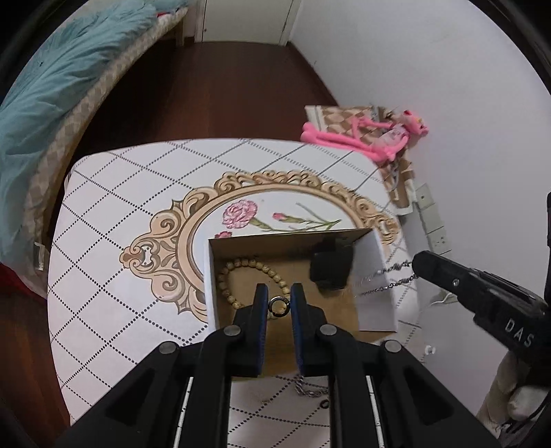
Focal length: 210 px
Of the open white cardboard box at x=373, y=275 and the spot at pixel x=300, y=95, the one nearer the lens is the open white cardboard box at x=373, y=275.
The open white cardboard box at x=373, y=275 and the spot at pixel x=429, y=221 are 62.0 centimetres apart.
The depth of the table at x=114, y=275 is 19.7 centimetres.
From where the picture was taken, the spot at pixel x=429, y=221 is about 63.3 centimetres away.
